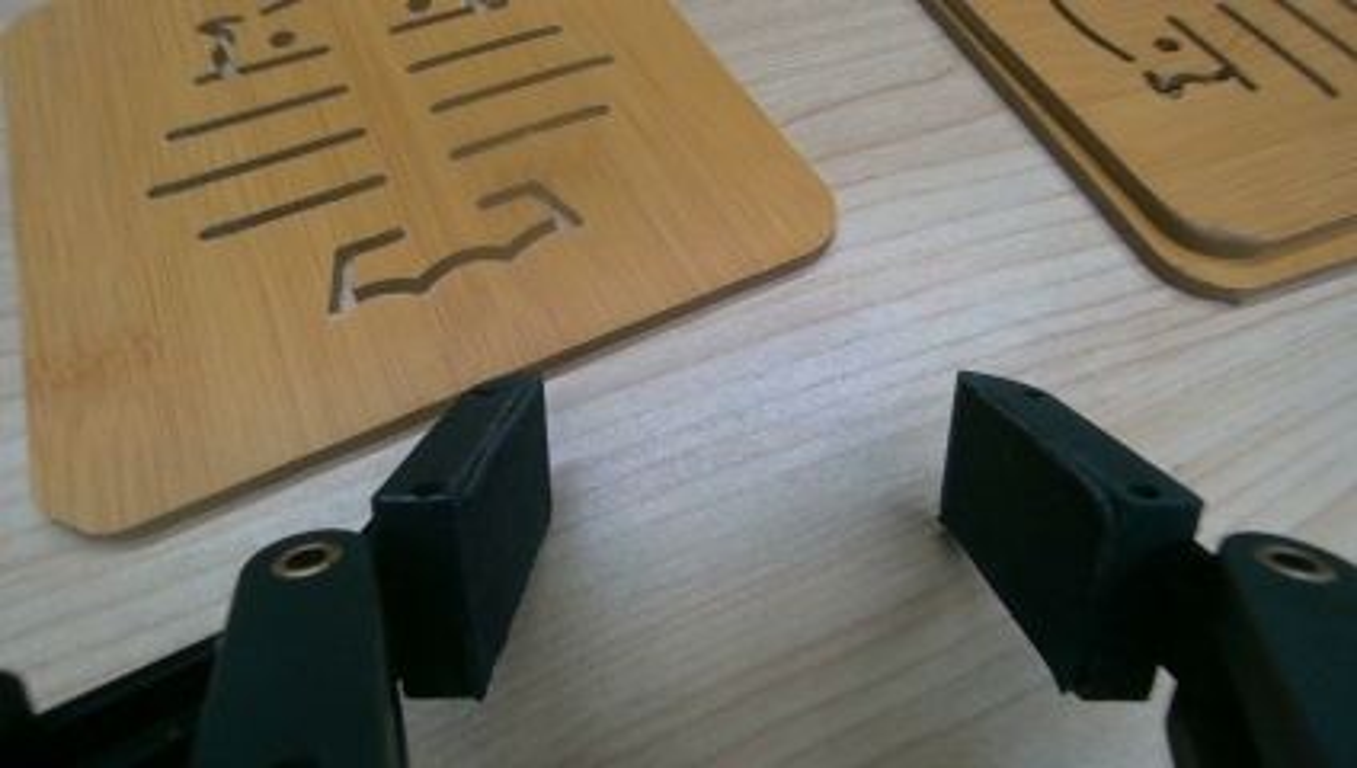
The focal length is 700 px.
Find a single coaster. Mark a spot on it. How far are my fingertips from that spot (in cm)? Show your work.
Where the fingertips would meet: at (738, 430), depth ≈ 11.4 cm
Single coaster: at (318, 225), depth ≈ 12.8 cm
Forward = object depth − fingertip depth = 12.8 − 11.4 = 1.4 cm
Right of the fingertips ≈ -7.6 cm
Down from the fingertips ≈ -3.7 cm
Straight-line distance = √(forward² + right² + down²) = √(1.4² + (-7.6)² + (-3.7)²) = 8.6 cm
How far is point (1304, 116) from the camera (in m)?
0.147
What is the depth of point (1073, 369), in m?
0.121
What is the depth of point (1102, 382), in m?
0.120
